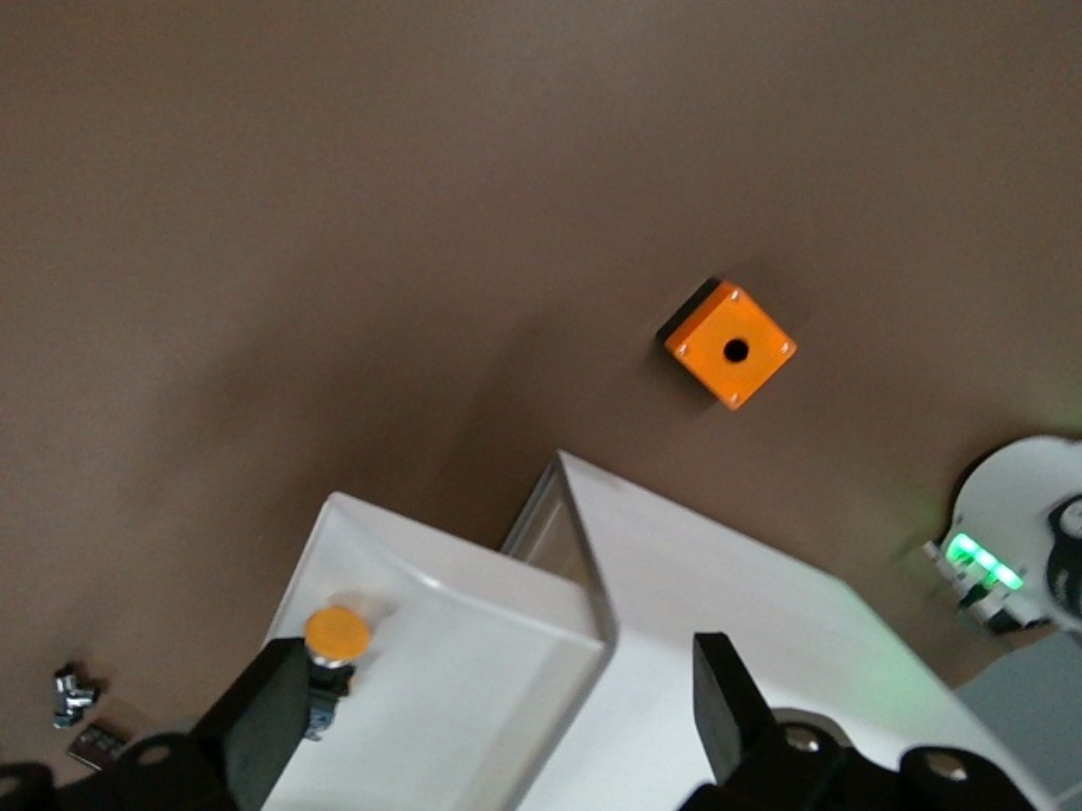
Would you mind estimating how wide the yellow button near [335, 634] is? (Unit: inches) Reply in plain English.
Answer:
In reality, the yellow button near [335, 634] is 1.3 in wide.
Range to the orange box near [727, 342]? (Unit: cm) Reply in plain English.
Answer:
The z-distance from the camera to the orange box near [727, 342] is 55.2 cm.
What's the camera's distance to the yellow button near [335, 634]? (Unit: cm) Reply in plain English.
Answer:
Measured from the camera, the yellow button near [335, 634] is 34.2 cm away.
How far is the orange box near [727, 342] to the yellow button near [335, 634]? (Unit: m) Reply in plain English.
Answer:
Taking depth into account, the orange box near [727, 342] and the yellow button near [335, 634] are 0.380 m apart.
